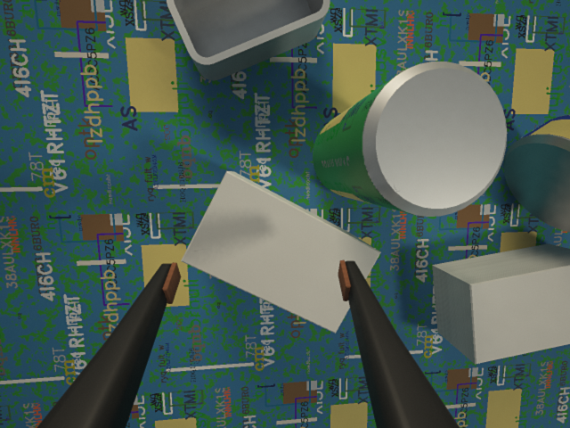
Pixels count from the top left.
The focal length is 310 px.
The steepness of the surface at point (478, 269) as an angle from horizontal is 90°.
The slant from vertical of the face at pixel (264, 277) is 90°.
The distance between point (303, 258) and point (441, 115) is 105 mm.
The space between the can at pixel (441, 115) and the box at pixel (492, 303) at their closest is 86 mm.
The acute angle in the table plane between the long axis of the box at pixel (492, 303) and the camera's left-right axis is 9°.
